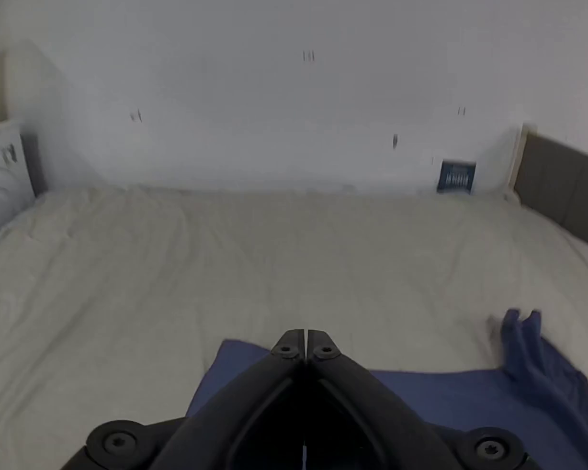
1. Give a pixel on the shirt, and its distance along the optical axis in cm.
column 472, row 394, 28.5 centimeters
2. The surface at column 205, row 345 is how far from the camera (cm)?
about 36.8 centimeters
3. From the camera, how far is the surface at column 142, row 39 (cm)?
about 70.4 centimeters
